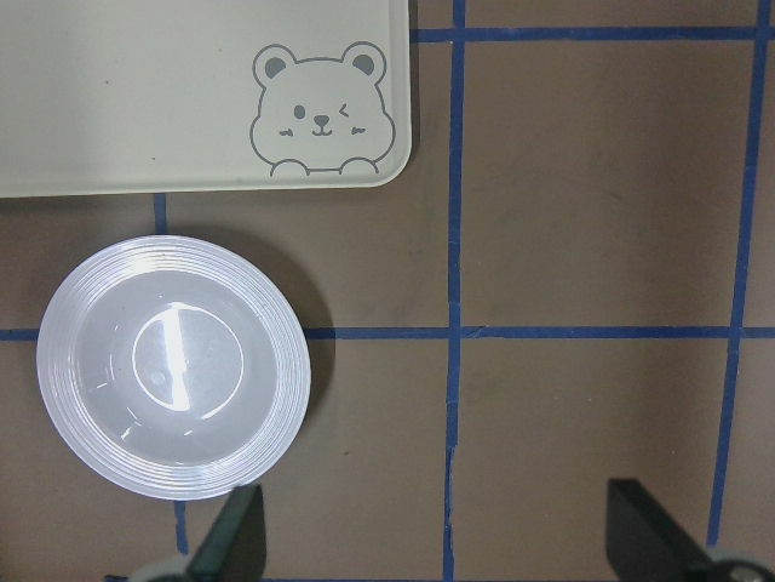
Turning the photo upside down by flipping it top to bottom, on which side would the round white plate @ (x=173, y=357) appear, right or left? left
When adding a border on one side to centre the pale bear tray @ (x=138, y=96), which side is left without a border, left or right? right
